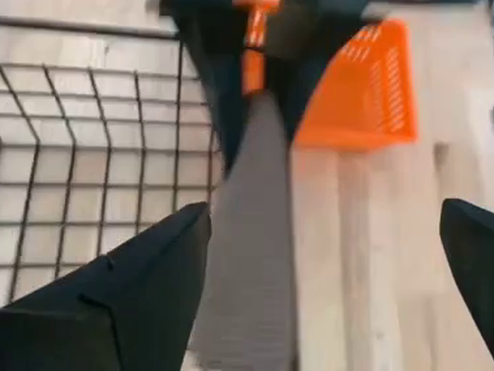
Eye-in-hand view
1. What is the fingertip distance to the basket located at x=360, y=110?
0.283 metres
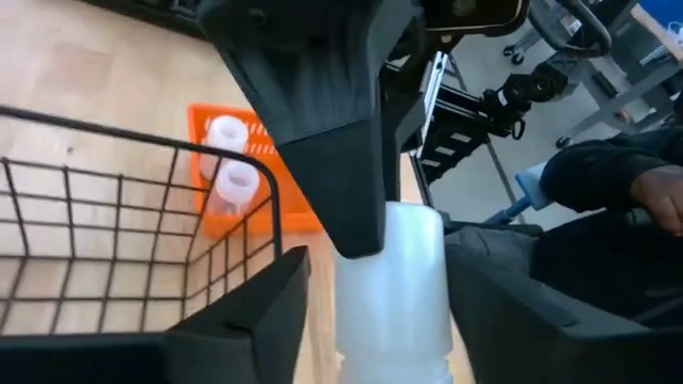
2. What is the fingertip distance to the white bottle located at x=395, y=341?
0.027 metres
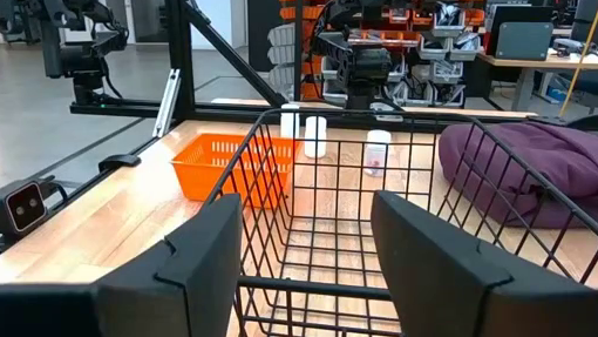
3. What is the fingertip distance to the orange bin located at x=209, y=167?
0.362 metres
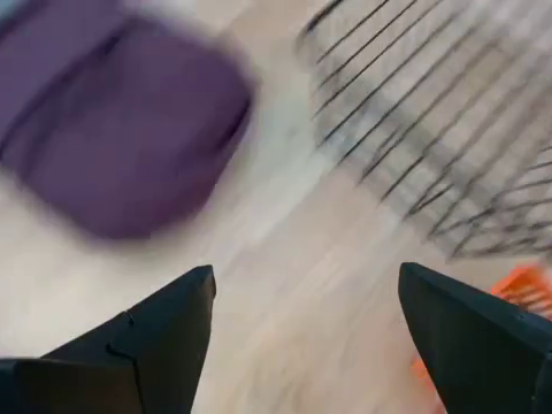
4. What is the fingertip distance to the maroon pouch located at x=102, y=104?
0.249 metres
